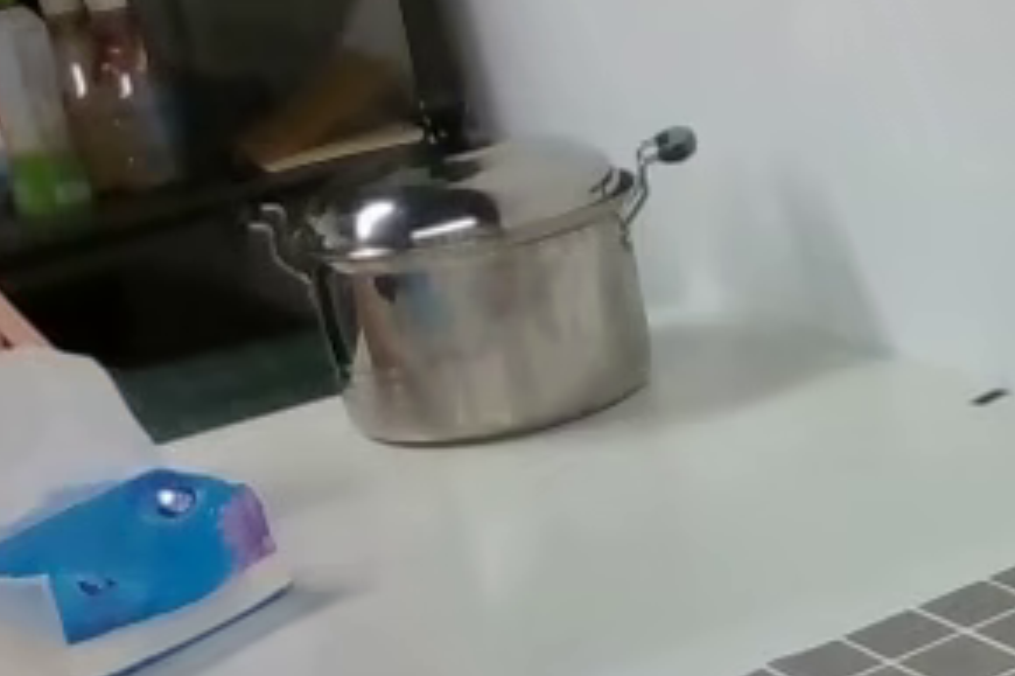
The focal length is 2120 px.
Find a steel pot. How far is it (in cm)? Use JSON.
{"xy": [481, 292], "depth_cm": 134.3}
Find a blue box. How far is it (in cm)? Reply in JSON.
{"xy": [96, 555], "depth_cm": 106.2}
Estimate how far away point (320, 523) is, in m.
1.219
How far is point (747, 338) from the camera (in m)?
1.497
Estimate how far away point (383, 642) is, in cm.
102.6
